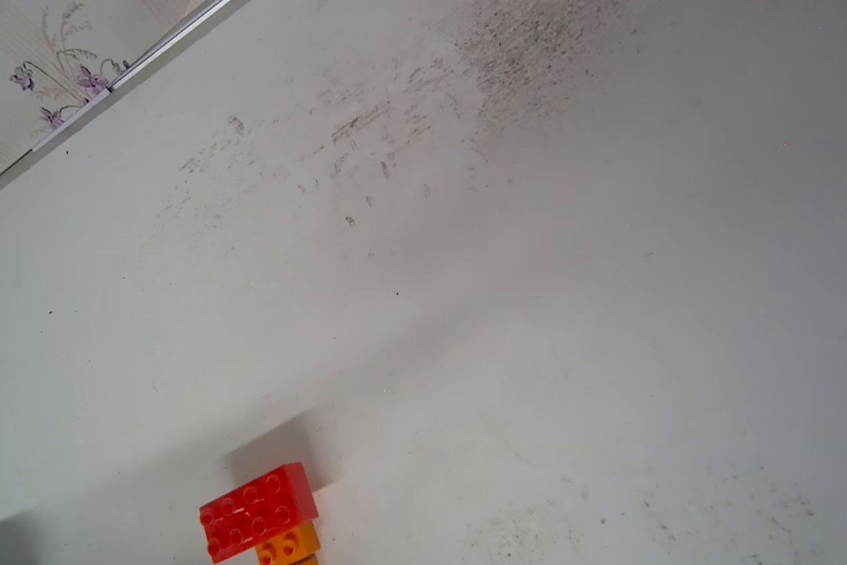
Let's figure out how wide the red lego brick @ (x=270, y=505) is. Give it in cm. approximately 3.1 cm
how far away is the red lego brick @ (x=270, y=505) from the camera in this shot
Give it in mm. approximately 254 mm
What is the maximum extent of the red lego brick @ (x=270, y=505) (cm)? approximately 6.7 cm
